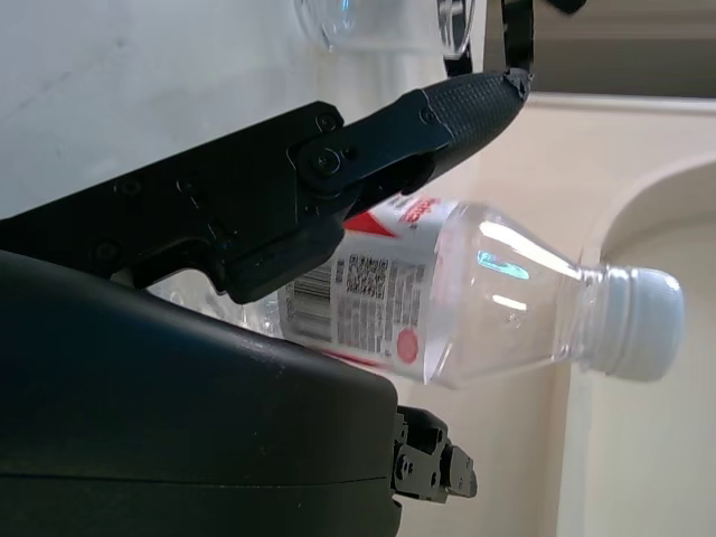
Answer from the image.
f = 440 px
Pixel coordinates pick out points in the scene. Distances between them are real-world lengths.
Straight-line distance, the spot at pixel column 101, row 166 to the spot at pixel column 171, row 21: 6.1 cm.
Along the camera's viewing axis, the spot at pixel column 118, row 59 is 14.4 cm out.
The spot at pixel column 76, row 64 and the spot at pixel column 171, row 21 differ in depth, and the closer of them is the spot at pixel column 76, row 64.
From the look of it, the spot at pixel column 47, row 124 is 12.8 cm from the camera.
In the real scene, the spot at pixel column 118, row 43 and the spot at pixel column 118, row 59 are separated by 0.5 cm, point to point.
